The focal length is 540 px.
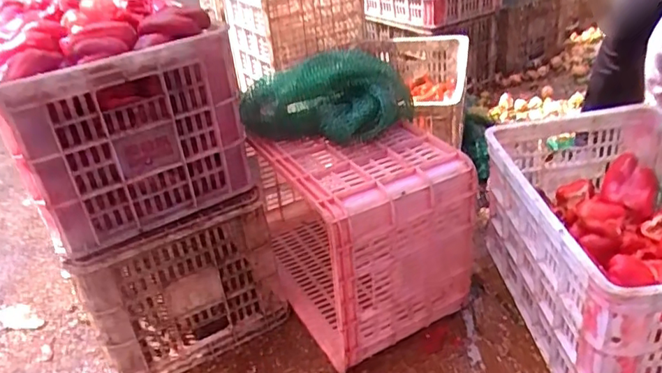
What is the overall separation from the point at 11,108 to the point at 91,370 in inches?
22.76

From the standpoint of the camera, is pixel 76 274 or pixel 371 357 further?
pixel 371 357

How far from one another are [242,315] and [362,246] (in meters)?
0.357

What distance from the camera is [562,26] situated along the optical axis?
2195 mm

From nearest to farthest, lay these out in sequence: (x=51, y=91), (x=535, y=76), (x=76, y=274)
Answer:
1. (x=51, y=91)
2. (x=76, y=274)
3. (x=535, y=76)

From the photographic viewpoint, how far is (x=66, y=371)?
3.499ft

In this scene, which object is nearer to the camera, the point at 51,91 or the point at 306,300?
the point at 51,91

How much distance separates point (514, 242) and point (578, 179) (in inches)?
9.20

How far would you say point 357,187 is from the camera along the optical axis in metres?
0.877

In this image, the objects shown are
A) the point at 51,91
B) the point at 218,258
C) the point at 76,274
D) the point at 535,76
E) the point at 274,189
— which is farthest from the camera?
the point at 535,76

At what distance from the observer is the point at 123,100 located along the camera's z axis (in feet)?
2.607

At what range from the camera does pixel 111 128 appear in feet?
2.729

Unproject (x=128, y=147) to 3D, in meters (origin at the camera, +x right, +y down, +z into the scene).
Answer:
(-0.320, -0.061, 0.852)

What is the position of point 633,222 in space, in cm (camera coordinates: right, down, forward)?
(60.9, 7.3, 109.0)

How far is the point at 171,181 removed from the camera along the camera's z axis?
90.8cm

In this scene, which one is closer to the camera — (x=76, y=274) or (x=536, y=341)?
(x=76, y=274)

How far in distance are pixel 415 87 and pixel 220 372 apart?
1.021 m

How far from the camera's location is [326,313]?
1.160 m

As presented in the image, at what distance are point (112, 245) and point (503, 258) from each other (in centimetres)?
76.6

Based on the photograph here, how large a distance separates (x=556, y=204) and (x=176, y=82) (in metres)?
0.811

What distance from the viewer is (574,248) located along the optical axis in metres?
0.764

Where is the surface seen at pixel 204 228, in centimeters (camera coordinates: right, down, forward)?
(-21.9, 7.3, 93.7)

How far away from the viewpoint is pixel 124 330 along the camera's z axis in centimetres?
93.4
